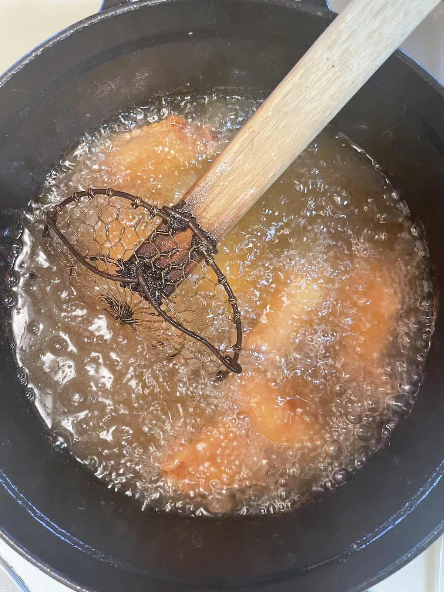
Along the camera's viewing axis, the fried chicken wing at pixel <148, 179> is three hundred sixteen millimetres out.
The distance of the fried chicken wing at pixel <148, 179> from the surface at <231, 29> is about eighty-three millimetres.
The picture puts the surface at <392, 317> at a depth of three hundred six millimetres.
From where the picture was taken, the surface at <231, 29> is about two hundred ninety-three millimetres away.
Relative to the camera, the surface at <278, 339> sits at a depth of three hundred one millimetres.
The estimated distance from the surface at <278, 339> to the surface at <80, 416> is one hundred six millimetres.
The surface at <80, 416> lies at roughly three hundred five millimetres from the camera.
